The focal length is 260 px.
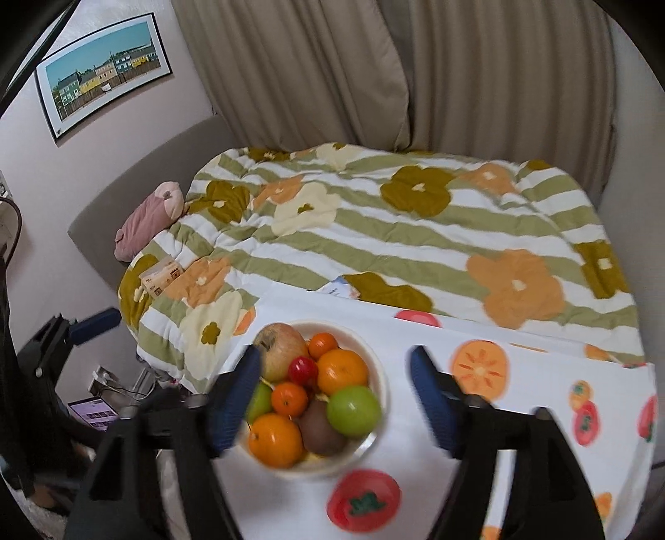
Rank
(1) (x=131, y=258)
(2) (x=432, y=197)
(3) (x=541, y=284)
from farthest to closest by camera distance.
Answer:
(1) (x=131, y=258), (2) (x=432, y=197), (3) (x=541, y=284)

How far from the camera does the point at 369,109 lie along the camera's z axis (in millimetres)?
902

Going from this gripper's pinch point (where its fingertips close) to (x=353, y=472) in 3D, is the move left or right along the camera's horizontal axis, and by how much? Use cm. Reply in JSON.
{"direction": "right", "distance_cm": 2.1}

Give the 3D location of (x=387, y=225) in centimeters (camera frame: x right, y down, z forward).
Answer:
(16.7, -17.7, 74.3)

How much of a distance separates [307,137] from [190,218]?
78.7 cm

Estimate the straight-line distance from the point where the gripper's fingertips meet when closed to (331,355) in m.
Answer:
0.150

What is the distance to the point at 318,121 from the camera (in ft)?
3.607

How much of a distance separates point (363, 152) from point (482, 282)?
2.538 feet

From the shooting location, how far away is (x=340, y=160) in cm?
107.0

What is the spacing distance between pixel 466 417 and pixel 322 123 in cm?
133.5

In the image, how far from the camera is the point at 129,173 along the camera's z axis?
0.804m

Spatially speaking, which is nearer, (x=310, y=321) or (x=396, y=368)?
(x=396, y=368)

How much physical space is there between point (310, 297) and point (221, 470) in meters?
0.298

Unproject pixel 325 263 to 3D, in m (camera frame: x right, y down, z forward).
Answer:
(-0.021, -0.059, 0.714)

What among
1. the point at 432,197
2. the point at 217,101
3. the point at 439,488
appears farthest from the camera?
the point at 217,101

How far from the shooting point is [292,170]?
1143mm

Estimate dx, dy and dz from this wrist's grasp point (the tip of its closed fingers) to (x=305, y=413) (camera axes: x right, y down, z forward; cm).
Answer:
(-3.0, 10.1, 11.5)

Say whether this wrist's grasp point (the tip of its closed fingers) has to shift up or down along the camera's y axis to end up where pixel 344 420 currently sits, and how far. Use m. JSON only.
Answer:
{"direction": "down", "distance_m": 0.088}

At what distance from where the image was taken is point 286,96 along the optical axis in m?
1.061

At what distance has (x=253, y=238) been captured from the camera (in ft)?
2.803

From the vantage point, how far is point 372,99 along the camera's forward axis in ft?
2.762

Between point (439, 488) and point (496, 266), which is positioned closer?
point (439, 488)

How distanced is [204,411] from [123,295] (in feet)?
3.327

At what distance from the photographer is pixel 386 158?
3.028 feet

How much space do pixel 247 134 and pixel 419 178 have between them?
1.113m

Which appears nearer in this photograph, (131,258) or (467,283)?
(467,283)

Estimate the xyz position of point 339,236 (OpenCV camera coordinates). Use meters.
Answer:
(0.021, -0.143, 0.756)
